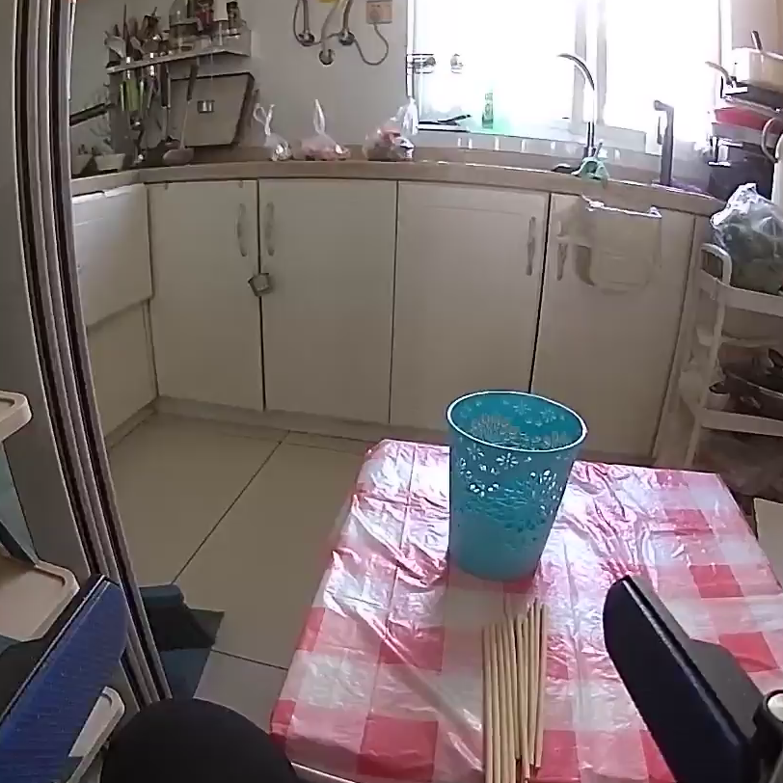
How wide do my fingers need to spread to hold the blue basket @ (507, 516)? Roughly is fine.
I'd estimate 4 inches.
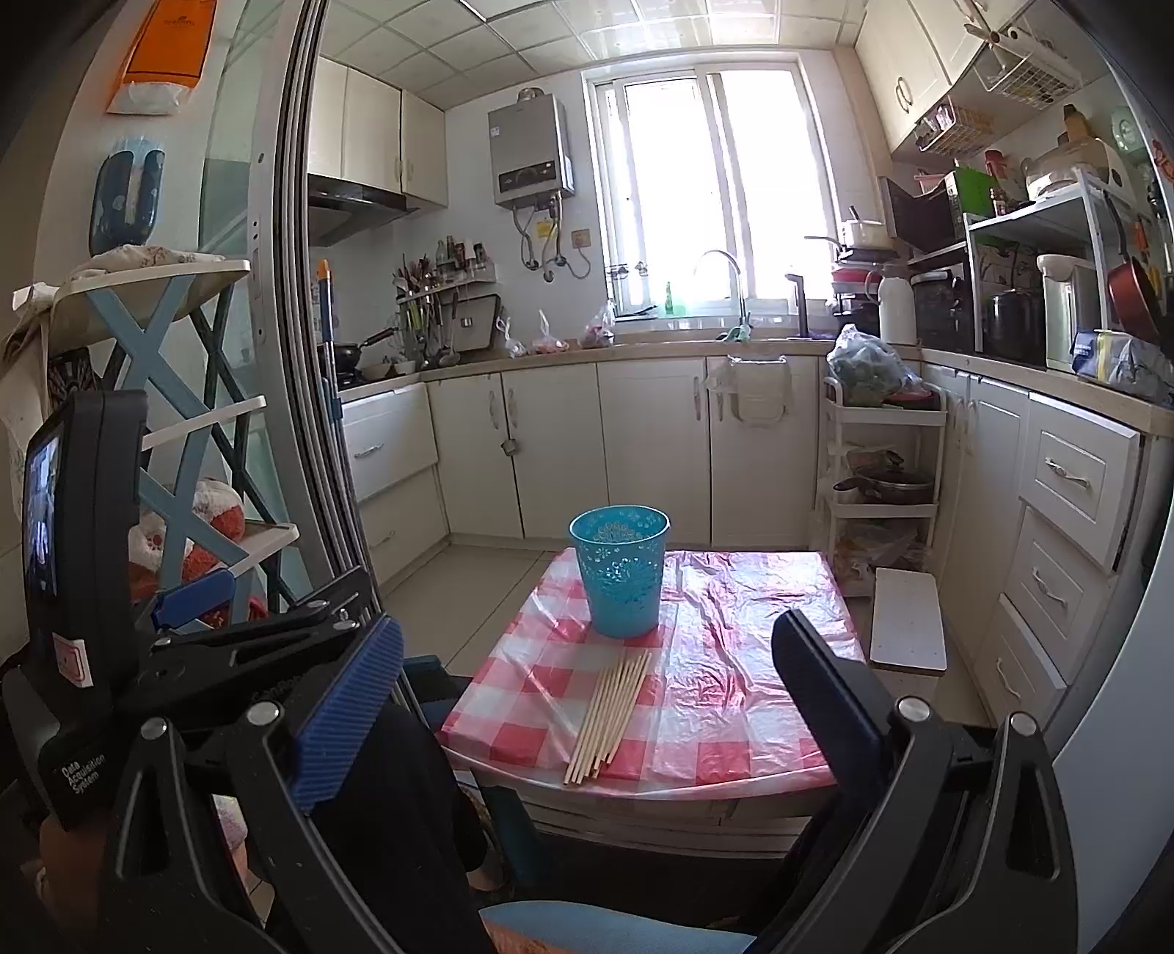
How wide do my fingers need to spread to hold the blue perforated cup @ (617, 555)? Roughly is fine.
I'd estimate 4 inches.
